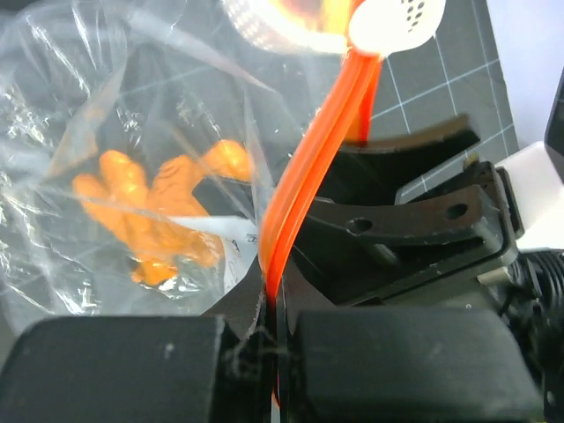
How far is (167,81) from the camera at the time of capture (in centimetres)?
29.2

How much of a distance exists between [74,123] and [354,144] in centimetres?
22.4

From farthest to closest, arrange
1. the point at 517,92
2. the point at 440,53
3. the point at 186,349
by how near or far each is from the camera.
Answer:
the point at 517,92 → the point at 440,53 → the point at 186,349

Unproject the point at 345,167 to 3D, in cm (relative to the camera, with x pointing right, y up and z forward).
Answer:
(3.3, 2.4, 17.9)

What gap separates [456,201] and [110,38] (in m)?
0.294

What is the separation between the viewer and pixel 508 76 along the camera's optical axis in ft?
1.852

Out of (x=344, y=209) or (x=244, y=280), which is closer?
(x=244, y=280)

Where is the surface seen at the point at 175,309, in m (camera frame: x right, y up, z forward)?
(-0.088, -0.079, 0.283)

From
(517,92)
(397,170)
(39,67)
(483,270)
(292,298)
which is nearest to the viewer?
(292,298)

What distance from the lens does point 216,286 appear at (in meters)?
0.275

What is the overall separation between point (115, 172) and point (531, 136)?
2.196 feet

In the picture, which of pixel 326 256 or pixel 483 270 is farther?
pixel 326 256

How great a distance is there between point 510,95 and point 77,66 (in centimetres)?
62.1

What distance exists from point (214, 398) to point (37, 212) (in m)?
0.298

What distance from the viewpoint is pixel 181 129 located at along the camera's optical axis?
0.282 meters

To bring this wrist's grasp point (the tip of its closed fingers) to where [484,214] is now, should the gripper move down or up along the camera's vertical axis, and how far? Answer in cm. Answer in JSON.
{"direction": "up", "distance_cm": 1.8}

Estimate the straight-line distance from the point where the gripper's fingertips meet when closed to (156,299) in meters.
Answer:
0.174

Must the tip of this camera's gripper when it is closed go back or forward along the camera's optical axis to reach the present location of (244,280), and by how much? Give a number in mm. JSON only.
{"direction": "back", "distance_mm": 45}

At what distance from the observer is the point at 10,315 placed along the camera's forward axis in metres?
0.256

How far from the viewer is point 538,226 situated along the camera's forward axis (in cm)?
12.1

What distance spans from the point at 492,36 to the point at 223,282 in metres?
0.570

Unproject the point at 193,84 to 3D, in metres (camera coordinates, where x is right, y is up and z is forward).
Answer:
(-0.077, 0.111, 0.297)

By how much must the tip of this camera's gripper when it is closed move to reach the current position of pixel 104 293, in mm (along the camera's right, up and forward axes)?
(-144, -48, 134)

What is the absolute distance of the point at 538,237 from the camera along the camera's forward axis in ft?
0.403

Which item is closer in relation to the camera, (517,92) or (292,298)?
(292,298)

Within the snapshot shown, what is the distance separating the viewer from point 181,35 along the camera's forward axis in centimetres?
29.5

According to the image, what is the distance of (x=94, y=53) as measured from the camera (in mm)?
277
